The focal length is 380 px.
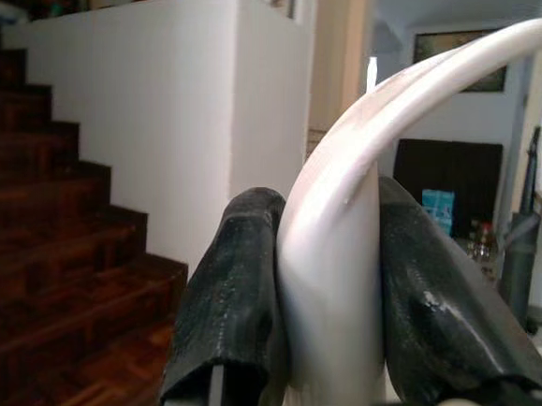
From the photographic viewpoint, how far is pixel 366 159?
0.061 metres

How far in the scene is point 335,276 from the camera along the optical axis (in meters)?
0.064

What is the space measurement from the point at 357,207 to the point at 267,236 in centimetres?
1.8

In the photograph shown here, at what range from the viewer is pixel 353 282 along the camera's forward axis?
2.55 inches

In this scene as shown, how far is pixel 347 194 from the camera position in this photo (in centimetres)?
6.2

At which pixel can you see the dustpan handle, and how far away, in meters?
[346, 226], 0.063 meters

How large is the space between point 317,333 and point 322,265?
0.040 feet

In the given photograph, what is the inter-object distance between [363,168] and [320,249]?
1.5 cm

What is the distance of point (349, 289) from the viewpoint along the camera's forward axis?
0.213 ft

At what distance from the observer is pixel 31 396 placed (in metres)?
0.898

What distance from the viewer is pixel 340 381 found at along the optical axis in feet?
0.219

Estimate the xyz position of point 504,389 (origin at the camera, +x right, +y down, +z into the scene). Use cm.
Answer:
(5.2, 4.2, 8.6)

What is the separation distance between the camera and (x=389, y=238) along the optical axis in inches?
2.66

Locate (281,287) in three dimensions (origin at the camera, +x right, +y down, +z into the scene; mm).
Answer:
(2, 15, 68)
